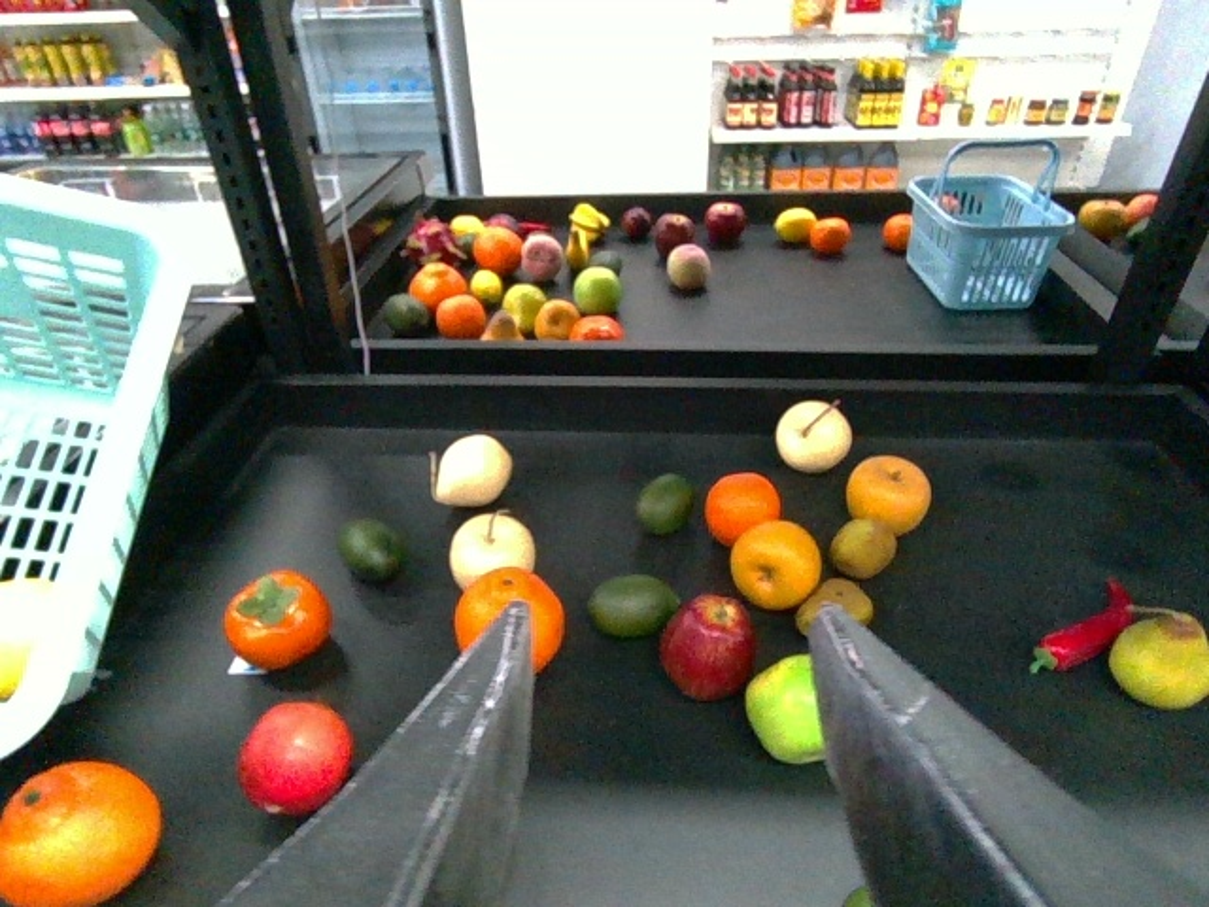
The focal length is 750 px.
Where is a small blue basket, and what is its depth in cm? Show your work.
Pixel: (983, 244)
Edges: (913, 225), (1073, 225)
Size in the image = 1073 - 913 = 160 px
Physical size: about 27.5 cm
Distance from the camera = focal length * physical size / size in the image = 750 * 27.5 / 160 = 128.9 cm
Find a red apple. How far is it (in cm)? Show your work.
Pixel: (709, 645)
Edges: (708, 594), (708, 701)
Size in the image = 701 - 594 = 107 px
Physical size: about 8.9 cm
Distance from the camera = focal length * physical size / size in the image = 750 * 8.9 / 107 = 62.4 cm
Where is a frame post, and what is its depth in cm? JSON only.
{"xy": [267, 189], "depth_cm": 87.7}
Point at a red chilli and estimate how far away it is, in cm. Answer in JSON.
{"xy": [1081, 633], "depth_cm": 66.2}
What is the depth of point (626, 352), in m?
1.05
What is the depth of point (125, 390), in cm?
36.5
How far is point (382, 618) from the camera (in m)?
0.73
